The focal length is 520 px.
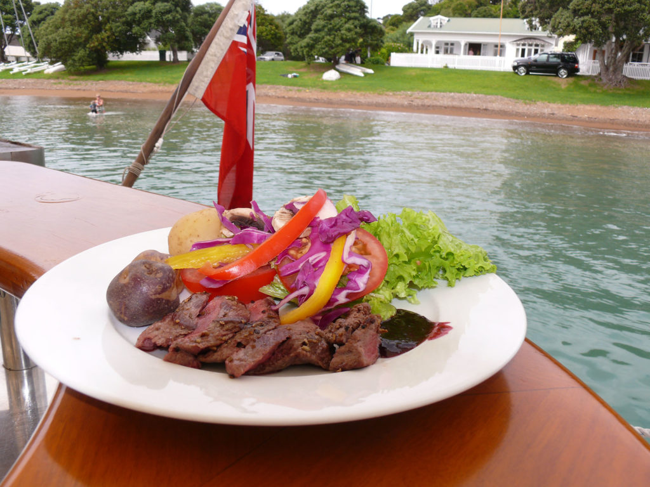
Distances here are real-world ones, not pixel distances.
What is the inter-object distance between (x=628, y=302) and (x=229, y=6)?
6.49 m

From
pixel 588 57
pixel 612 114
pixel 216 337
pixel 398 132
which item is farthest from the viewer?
pixel 588 57

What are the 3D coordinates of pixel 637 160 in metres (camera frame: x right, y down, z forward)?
(10.92, -2.89, 18.28)

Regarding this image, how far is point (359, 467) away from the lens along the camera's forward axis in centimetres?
93

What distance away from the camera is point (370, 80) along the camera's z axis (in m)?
40.2

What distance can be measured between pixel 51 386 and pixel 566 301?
6289 mm

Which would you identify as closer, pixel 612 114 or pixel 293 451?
pixel 293 451

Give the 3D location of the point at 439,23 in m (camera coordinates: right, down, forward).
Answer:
(13.01, -24.98, 59.41)

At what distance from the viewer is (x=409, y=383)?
1.00 meters

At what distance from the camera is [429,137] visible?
22.9 metres

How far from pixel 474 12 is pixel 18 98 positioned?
5656 cm

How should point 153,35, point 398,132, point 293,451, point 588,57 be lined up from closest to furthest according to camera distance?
1. point 293,451
2. point 398,132
3. point 588,57
4. point 153,35

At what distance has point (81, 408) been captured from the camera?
109 cm

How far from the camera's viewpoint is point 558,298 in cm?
714

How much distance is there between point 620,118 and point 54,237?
33.2 meters

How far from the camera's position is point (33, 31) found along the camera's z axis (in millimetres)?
60875

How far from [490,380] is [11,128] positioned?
84.6 ft

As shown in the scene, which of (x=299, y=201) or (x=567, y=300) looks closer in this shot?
(x=299, y=201)

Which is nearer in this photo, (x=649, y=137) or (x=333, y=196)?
(x=333, y=196)

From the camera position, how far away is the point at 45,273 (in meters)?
1.49

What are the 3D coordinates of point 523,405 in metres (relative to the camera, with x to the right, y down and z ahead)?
(0.42, 0.35, 1.12)

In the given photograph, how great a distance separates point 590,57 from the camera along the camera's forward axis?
46.9 metres

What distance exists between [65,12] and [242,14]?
2226 inches
